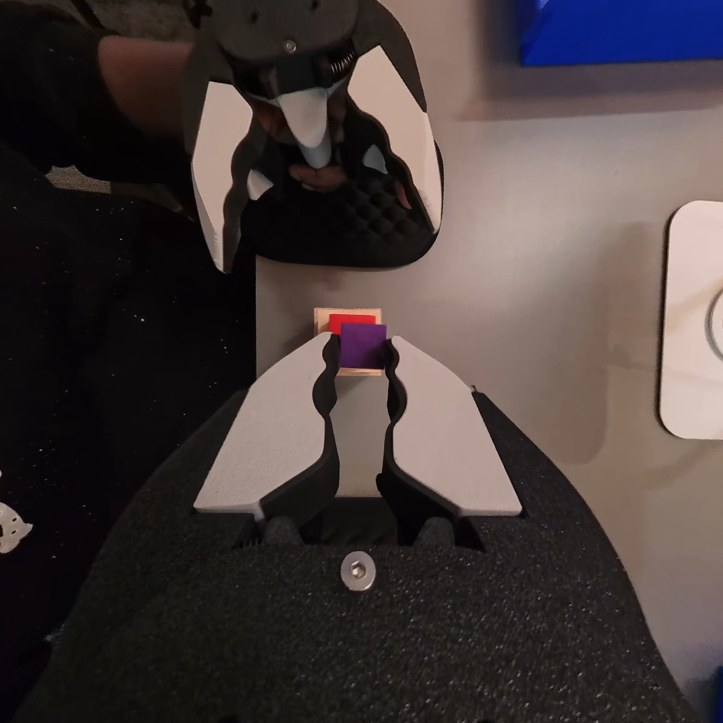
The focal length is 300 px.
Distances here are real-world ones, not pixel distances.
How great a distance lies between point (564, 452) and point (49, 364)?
42.5 centimetres

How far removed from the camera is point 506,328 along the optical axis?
0.284 metres

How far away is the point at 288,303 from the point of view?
0.896 ft

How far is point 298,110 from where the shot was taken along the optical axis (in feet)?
0.571

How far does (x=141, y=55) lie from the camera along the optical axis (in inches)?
8.91

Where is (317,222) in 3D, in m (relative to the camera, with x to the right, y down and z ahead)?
(-0.037, -0.117, 0.255)

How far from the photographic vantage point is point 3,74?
0.230 metres

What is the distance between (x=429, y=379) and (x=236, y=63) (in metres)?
0.185

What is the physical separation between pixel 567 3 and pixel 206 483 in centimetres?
37.7

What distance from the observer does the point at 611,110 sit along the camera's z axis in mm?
286

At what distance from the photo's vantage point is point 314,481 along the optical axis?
69mm

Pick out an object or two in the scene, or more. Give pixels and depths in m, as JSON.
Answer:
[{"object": "small purple cube", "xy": [362, 346], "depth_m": 0.133}]

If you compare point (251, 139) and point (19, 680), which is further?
point (19, 680)

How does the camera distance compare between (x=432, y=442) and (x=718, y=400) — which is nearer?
(x=432, y=442)

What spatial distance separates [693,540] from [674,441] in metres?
0.100

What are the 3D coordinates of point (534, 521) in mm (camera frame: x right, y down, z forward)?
(35, 32, 61)

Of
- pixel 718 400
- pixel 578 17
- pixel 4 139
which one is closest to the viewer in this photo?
pixel 578 17

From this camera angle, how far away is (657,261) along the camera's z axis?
0.291 meters
